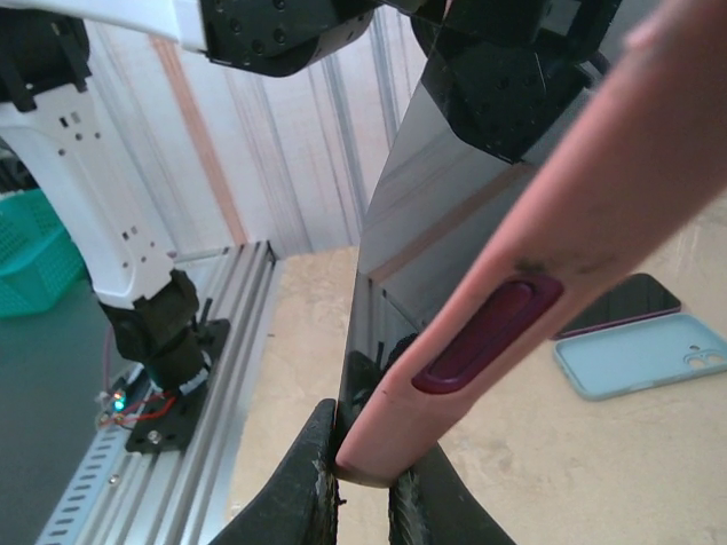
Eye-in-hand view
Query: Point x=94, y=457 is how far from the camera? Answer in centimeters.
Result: Looks like 47.4 cm.
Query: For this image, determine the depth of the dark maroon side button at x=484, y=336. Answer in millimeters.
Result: Somewhere near 56 mm.
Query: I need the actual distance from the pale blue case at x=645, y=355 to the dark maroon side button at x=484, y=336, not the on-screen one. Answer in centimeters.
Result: Best guess: 46.5 cm.
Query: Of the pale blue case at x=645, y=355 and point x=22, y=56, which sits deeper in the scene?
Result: The pale blue case at x=645, y=355, by depth.
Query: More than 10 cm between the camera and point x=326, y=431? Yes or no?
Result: No
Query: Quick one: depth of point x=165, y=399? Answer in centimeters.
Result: The depth is 50.6 cm.
